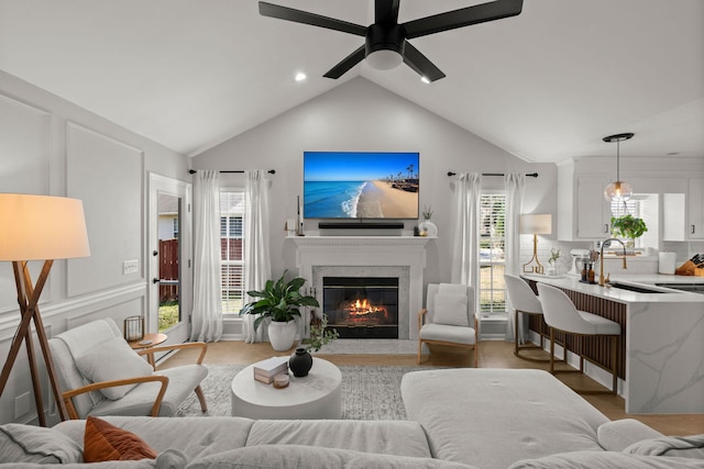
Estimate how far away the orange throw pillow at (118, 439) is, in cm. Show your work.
Edge pixels: (83, 455), (157, 455)
Physical span ~ 24.6 cm
Span in pixels = 157 - 83 = 74 px
Focal length ~ 340 px
Depth = focal length * physical span / span in pixels = 340 * 24.6 / 74 = 113.0 cm
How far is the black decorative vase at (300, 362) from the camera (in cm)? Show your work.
Edge pixels: (300, 347), (300, 377)
Physical span ~ 21.4 cm
Span in pixels = 377 - 347 = 30 px
Depth = focal length * physical span / span in pixels = 340 * 21.4 / 30 = 242.5 cm
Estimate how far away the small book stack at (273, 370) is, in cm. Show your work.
Edge pixels: (253, 369), (288, 369)
Physical span ~ 24.2 cm
Span in pixels = 288 - 253 = 35 px
Depth = focal length * physical span / span in pixels = 340 * 24.2 / 35 = 235.1 cm
